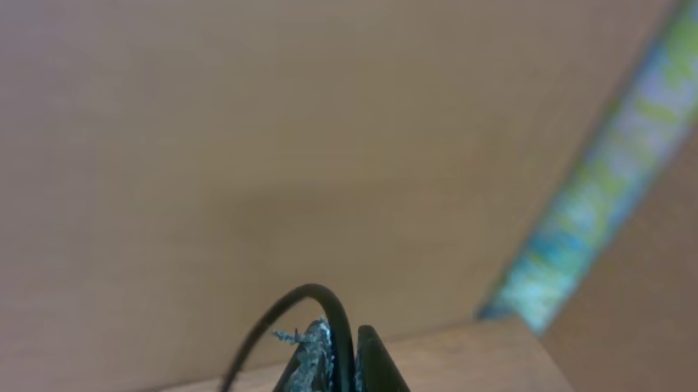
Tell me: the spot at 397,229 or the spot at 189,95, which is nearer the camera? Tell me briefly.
The spot at 189,95 is closest.
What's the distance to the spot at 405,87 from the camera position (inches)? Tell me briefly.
That's 9.6 in.
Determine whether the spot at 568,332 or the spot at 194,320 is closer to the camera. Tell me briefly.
Should be the spot at 194,320.
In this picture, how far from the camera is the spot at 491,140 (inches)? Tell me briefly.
Approximately 11.6 in.
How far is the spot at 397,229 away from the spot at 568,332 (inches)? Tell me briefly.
It's about 10.2 in.
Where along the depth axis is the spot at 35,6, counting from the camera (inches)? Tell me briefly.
Depth: 6.5 in.
